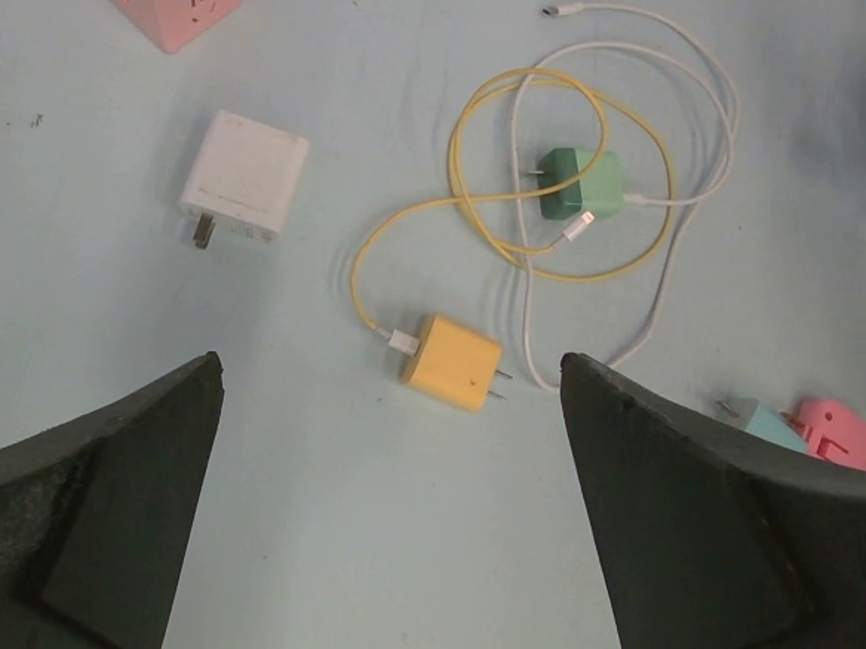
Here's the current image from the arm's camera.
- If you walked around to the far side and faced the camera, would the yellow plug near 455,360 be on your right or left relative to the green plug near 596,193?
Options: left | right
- right
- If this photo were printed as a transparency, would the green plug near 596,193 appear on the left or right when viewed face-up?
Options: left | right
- right
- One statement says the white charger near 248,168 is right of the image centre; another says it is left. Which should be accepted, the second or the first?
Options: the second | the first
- the second
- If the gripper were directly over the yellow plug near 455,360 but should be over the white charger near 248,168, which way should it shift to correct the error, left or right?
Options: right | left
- left
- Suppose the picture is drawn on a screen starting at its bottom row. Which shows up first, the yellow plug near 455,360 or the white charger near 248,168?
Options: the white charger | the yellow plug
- the yellow plug
